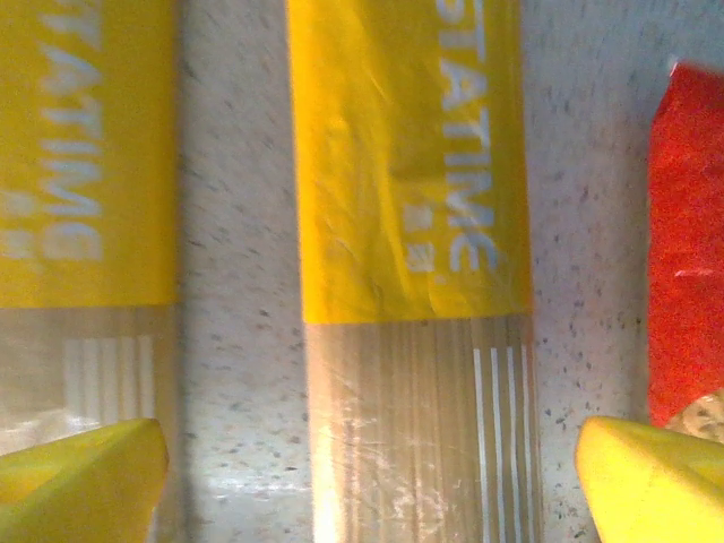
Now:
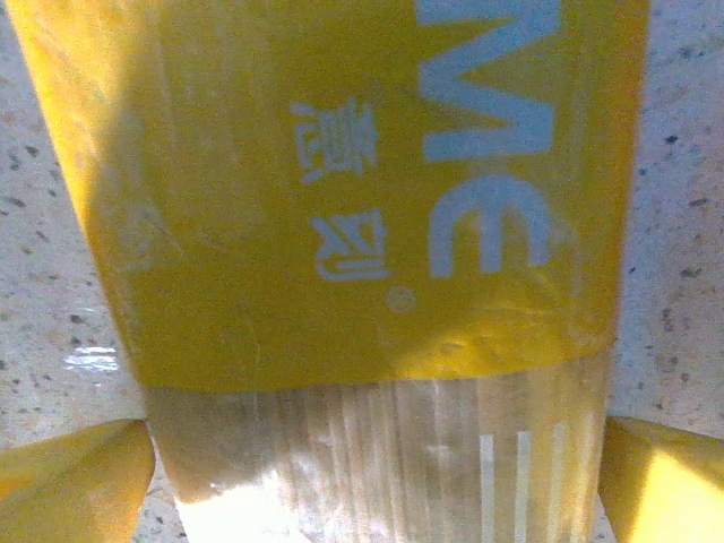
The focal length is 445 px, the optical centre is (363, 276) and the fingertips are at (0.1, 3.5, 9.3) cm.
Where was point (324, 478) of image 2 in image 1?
[399, 373]
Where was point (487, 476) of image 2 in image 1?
[477, 372]
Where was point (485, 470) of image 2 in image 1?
[477, 368]
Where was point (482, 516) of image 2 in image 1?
[476, 397]
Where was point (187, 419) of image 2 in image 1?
[337, 340]
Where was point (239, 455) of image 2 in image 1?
[359, 359]
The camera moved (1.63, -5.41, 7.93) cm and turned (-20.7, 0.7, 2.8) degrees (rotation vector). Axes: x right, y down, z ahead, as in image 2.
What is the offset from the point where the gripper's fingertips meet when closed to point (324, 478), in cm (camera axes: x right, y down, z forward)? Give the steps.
Match in image 1: (399, 373)
Lens distortion: small
Corrected for the turn = (399, 373) rotated by (20.7, -0.7, -2.8) degrees = (394, 209)
Parallax in y = 209 - 478 = -269 px
Pixels from centre = 209 - 276 = -67 px
Depth = (focal length * move down - pixels from centre * move ahead) / parallax = (445 * (-5.41) - (-67) * 7.93) / (-269) = (-2407.45 - (-531.31)) / (-269) = -1876.14 / (-269) = 7.0 cm
Right of the camera = (x - centre x) * depth / focal length = (324 - 363) * 7.0 / 445 = -0.6 cm
Down from the camera = (y - centre y) * depth / focal length = (478 - 276) * 7.0 / 445 = 3.2 cm
From the fingertips = (right, down, depth) - fingertips = (-0.6, 3.2, 7.0) - (0.1, 3.5, 9.3) = (-0.7, -0.3, -2.3) cm
Would closing now pinch that exact spot? maybe
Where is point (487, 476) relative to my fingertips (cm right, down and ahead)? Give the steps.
Match in image 1: (477, 372)
Lens distortion: small
Corrected for the turn = (477, 372) rotated by (20.7, -0.7, -2.8) degrees = (471, 204)
Parallax in y = 204 - 476 = -272 px
Pixels from centre = 204 - 276 = -72 px
Depth = (focal length * move down - pixels from centre * move ahead) / parallax = (445 * (-5.41) - (-72) * 7.93) / (-272) = (-2407.45 - (-570.96)) / (-272) = -1836.49 / (-272) = 6.8 cm
Right of the camera = (x - centre x) * depth / focal length = (487 - 363) * 6.8 / 445 = 1.9 cm
Down from the camera = (y - centre y) * depth / focal length = (476 - 276) * 6.8 / 445 = 3.1 cm
From the fingertips = (right, down, depth) - fingertips = (1.9, 3.1, 6.8) - (0.1, 3.5, 9.3) = (1.8, -0.4, -2.5) cm
Would closing now pinch that exact spot? maybe
